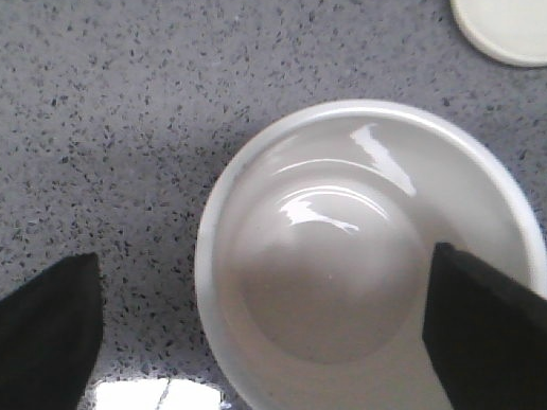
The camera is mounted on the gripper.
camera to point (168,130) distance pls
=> I'd estimate 232mm.
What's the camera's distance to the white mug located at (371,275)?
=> Approximately 225mm.
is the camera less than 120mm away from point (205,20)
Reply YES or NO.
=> NO
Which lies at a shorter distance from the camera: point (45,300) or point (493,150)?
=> It looks like point (45,300) is nearer.
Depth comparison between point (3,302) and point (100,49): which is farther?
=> That would be point (100,49).
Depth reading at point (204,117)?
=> 234mm or so.
